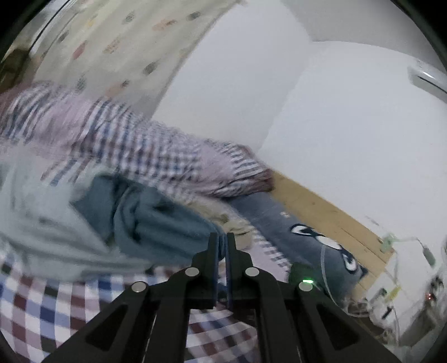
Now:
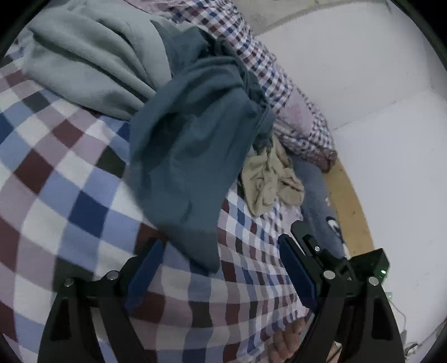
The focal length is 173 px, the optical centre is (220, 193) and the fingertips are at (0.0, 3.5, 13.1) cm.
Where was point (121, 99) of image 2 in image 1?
[88, 270]
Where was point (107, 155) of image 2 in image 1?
[101, 304]
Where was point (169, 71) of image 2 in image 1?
[100, 237]
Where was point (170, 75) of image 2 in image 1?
[102, 239]
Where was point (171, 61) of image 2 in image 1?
[97, 227]
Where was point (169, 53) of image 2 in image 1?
[91, 218]
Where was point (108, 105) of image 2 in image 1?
[85, 276]
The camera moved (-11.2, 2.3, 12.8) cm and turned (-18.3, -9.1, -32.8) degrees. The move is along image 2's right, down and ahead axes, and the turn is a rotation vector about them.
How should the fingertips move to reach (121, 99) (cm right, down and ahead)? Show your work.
In image 1: (88, 270)
Lens distortion: too large to triangulate
Estimated depth ≈ 14.3 cm
Right of the camera ≈ -10.6 cm
Down from the camera ≈ -10.1 cm
Offset = (right, down, depth) − fingertips = (-10.6, -10.1, 14.3) − (0.0, 3.5, 13.1) = (-10.6, -13.6, 1.2) cm
Between the fingers? no
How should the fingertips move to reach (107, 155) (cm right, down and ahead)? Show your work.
In image 1: (101, 304)
Lens distortion: too large to triangulate
Estimated depth ≈ 12.8 cm
Right of the camera ≈ -10.1 cm
Down from the camera ≈ -3.4 cm
Offset = (right, down, depth) − fingertips = (-10.1, -3.4, 12.8) − (0.0, 3.5, 13.1) = (-10.1, -6.9, -0.3) cm
Between the fingers? no
